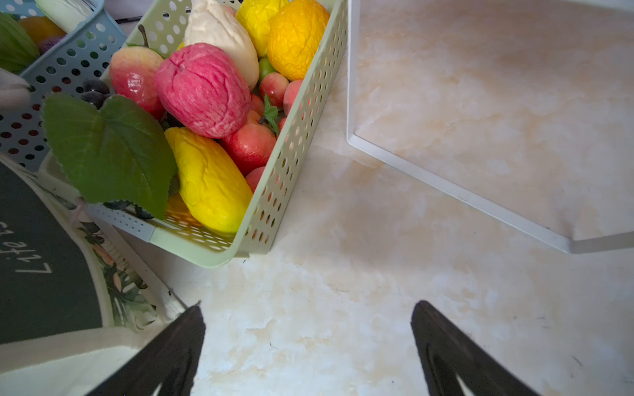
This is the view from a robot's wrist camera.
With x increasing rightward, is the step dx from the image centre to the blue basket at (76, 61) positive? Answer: no
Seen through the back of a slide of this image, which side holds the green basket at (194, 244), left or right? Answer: right
